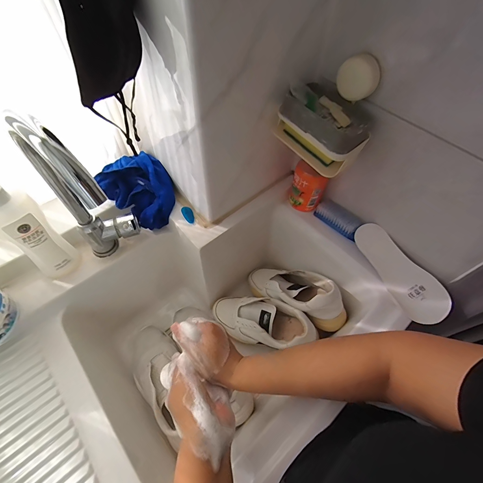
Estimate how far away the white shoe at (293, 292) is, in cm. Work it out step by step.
Opposite edges: (250, 273), (345, 323)
True size parallel to the image plane ≈ 22.9 cm
Size in pixels = √((345 − 250)² + (323 − 273)²) = 107 px
Focal length ≈ 270 px
Distance = focal length × true size / size in pixels = 270 × 22.9 / 107 = 57.8 cm
